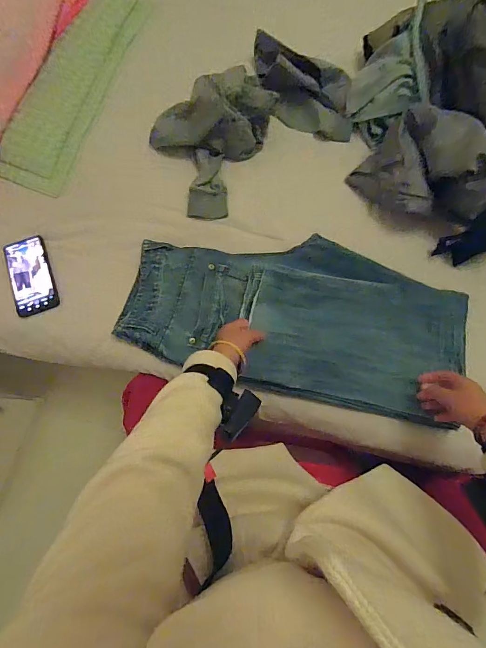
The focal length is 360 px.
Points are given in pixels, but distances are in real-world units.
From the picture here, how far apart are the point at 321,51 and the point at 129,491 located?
120.7 centimetres

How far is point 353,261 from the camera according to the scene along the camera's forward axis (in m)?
0.641

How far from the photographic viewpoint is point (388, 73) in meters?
0.684

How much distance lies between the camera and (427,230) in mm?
670

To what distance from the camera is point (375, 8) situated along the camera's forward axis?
96.5 cm

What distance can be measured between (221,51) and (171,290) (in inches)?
28.24

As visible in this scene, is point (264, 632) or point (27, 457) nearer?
point (264, 632)

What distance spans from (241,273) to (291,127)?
14.73 inches

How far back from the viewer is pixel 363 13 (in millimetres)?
965

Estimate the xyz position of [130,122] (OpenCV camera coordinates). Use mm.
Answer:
(-273, -488, 870)

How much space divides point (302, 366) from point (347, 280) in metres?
0.174

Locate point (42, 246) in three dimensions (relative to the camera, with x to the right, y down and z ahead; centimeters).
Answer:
(-39.8, -15.2, 71.2)

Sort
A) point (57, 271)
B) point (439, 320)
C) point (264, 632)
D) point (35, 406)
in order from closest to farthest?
point (264, 632)
point (439, 320)
point (57, 271)
point (35, 406)

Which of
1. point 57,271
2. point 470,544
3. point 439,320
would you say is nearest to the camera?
point 470,544

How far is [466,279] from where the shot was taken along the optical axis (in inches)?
26.53

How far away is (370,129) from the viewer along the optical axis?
0.737m

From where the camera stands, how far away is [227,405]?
467 mm

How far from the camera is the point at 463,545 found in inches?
19.98

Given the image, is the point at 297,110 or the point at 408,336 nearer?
the point at 408,336

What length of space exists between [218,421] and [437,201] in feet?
1.771

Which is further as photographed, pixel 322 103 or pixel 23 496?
pixel 23 496

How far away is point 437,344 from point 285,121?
1.815ft

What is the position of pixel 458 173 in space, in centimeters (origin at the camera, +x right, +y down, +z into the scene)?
(36.0, -25.1, 60.1)
